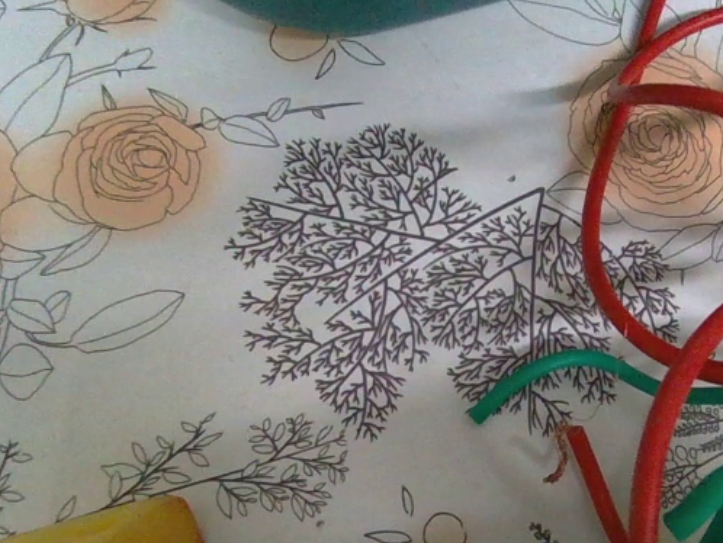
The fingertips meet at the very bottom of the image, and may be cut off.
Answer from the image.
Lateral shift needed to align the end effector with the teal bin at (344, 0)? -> Left 1.9 centimeters.
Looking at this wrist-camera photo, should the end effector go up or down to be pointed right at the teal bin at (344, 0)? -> Up.
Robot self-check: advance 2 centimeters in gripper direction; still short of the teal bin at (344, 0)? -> Yes.
